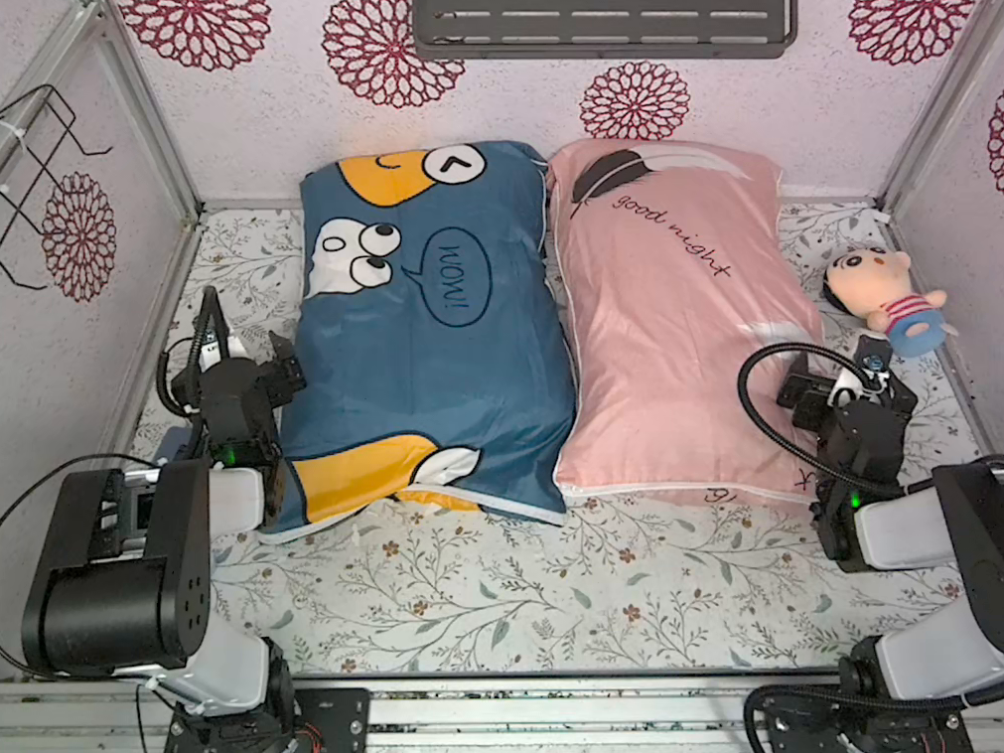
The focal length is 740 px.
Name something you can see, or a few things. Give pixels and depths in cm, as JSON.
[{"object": "small plush doll", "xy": [869, 279], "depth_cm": 103.8}]
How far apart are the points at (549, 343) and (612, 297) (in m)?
0.106
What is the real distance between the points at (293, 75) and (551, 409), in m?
0.618
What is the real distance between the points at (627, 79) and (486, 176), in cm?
25.8
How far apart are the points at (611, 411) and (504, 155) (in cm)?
50.6
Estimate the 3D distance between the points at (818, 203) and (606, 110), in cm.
40.4
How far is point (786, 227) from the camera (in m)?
1.207
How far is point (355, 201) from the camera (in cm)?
112.7
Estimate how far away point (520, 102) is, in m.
1.144
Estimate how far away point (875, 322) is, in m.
1.013
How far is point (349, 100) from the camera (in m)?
1.131
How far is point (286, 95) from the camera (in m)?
1.119
